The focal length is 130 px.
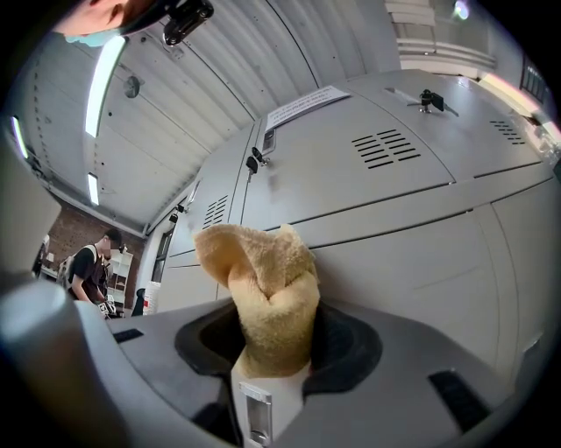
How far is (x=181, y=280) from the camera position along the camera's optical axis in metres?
0.218

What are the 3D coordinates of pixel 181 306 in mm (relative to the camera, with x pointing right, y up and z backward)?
(-179, -144, -189)

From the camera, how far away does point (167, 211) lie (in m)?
2.175

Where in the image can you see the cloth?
(265, 298)

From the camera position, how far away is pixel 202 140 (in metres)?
1.296

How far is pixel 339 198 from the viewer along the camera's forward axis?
0.124 metres

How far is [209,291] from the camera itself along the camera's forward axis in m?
0.166

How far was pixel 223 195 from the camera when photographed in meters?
0.252

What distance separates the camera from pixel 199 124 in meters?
1.121

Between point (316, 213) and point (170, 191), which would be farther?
point (170, 191)

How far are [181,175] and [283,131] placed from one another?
2210mm

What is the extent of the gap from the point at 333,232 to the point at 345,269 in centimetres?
3.5

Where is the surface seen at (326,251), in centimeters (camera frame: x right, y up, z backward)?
(4.1, -2.1, -11.1)

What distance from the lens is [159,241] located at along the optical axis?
2.688 metres

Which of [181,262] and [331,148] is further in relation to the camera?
[181,262]

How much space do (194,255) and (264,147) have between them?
0.848ft

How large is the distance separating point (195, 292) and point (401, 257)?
265 millimetres

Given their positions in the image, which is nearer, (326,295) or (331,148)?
(326,295)
